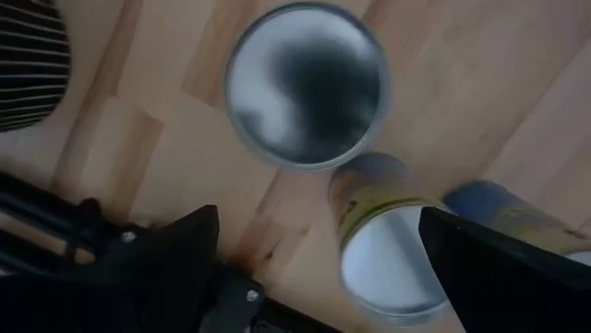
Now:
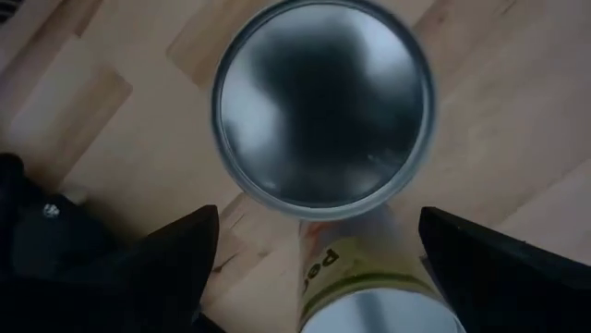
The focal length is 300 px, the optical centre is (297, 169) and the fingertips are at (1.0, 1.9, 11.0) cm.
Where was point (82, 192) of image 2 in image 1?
[147, 218]
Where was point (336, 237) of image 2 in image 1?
[354, 190]
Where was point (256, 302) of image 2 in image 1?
[309, 276]
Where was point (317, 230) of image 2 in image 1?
[341, 192]
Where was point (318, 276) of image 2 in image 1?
[345, 221]
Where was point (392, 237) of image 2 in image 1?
[399, 176]
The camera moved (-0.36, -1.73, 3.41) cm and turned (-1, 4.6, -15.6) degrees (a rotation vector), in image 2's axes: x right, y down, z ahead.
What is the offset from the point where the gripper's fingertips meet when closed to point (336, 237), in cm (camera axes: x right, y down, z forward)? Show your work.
Same point in image 1: (354, 190)
Lens distortion: small
With the camera's turn undone = (354, 190) rotated by (1, -4.6, 15.6) degrees = (323, 196)
Parallax in y = 196 − 237 = -41 px
Pixels from centre = 196 − 169 = 27 px
Depth = (focal length × move down − pixels from centre × move ahead) / parallax = (300 × (-1.73) − 27 × 3.41) / (-41) = (-519 − 92.07) / (-41) = -611.07 / (-41) = 14.9 cm
Right of the camera = (x − centre x) × depth / focal length = (336 − 297) × 14.9 / 300 = 1.9 cm
Down from the camera = (y − centre y) × depth / focal length = (237 − 169) × 14.9 / 300 = 3.4 cm
Offset = (right, down, depth) − fingertips = (1.9, 3.4, 14.9) − (1.0, 1.9, 11.0) = (0.9, 1.5, 3.9) cm
Would closing now pinch that exact spot? no
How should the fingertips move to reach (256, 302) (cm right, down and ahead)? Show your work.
Same point in image 1: (309, 276)
Lens distortion: small
With the camera's turn undone = (309, 276) rotated by (1, -4.6, 15.6) degrees = (257, 267)
Parallax in y = 267 − 302 = -35 px
Pixels from centre = 267 − 169 = 98 px
Depth = (focal length × move down − pixels from centre × move ahead) / parallax = (300 × (-1.73) − 98 × 3.41) / (-35) = (-519 − 334.18) / (-35) = -853.18 / (-35) = 24.4 cm
Right of the camera = (x − centre x) × depth / focal length = (256 − 297) × 24.4 / 300 = -3.3 cm
Down from the camera = (y − centre y) × depth / focal length = (302 − 169) × 24.4 / 300 = 10.8 cm
Offset = (right, down, depth) − fingertips = (-3.3, 10.8, 24.4) − (1.0, 1.9, 11.0) = (-4.3, 8.9, 13.4) cm
Would closing now pinch that exact spot? no
